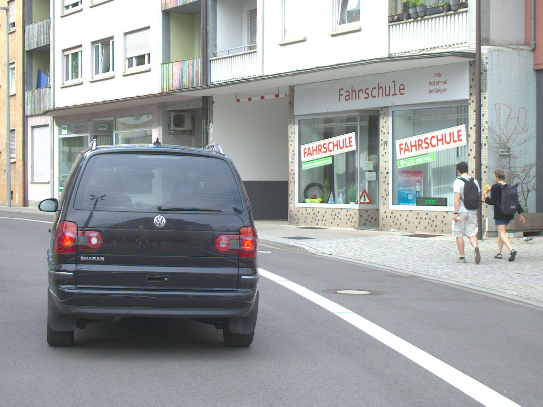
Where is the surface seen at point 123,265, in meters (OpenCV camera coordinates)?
(-1.11, 0.46, 8.66)

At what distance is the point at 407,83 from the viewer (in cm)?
2727

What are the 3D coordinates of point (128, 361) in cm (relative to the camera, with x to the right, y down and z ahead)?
(-111, 122, 903)

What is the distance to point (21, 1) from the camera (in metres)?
49.9

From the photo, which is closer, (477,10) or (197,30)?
(477,10)

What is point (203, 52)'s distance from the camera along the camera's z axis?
127 ft

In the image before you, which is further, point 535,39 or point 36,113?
point 36,113

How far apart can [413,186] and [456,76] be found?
3110 mm

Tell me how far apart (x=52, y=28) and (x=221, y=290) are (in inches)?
1617

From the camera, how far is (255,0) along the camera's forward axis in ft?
117

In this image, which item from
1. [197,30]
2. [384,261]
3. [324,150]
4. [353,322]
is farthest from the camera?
[197,30]

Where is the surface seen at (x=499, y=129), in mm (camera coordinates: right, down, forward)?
(4801, -1563, 24634)

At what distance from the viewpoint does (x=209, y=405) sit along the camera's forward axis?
741 centimetres

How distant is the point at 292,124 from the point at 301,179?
521 cm

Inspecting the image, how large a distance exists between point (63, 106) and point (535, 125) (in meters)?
25.0

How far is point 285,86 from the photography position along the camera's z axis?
3498 cm

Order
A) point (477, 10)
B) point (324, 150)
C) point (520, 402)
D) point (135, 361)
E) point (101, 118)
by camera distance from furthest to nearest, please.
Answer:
1. point (101, 118)
2. point (324, 150)
3. point (477, 10)
4. point (135, 361)
5. point (520, 402)

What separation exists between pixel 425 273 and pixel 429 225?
8355 millimetres

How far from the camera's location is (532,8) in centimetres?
2537

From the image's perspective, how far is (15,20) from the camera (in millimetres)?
52461

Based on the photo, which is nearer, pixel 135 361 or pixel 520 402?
pixel 520 402

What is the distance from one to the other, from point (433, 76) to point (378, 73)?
2.14 metres

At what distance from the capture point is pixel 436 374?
9.09 m
